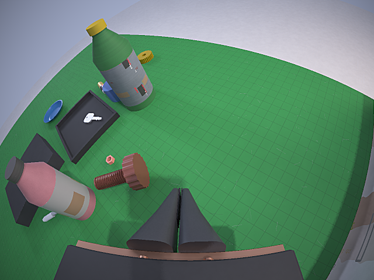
how far the tray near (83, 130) from gripper fingers Answer: around 11.9in
how far the bottle near (51, 189) from gripper fingers Answer: around 6.5in
how far the nut from gripper fingers Answer: around 7.6in
how far the bolt from gripper fingers Answer: around 3.7in
how far the plug from gripper fingers Answer: around 11.2in
how far the box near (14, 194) from gripper fingers Answer: around 16.1in
does the gripper need to shift right to line up with the key Answer: no
